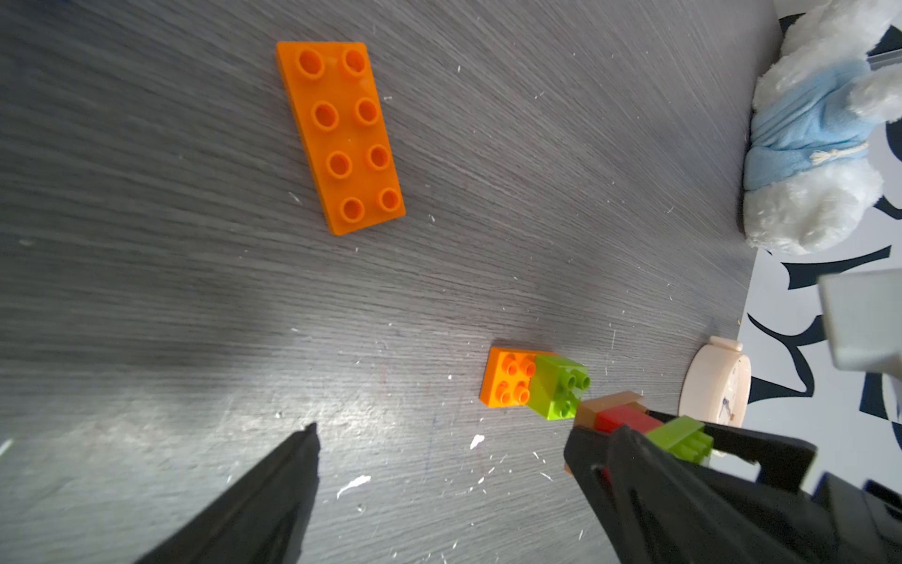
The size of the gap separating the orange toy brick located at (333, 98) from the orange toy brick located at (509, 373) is 0.097 meters.
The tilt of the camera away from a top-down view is 36°.
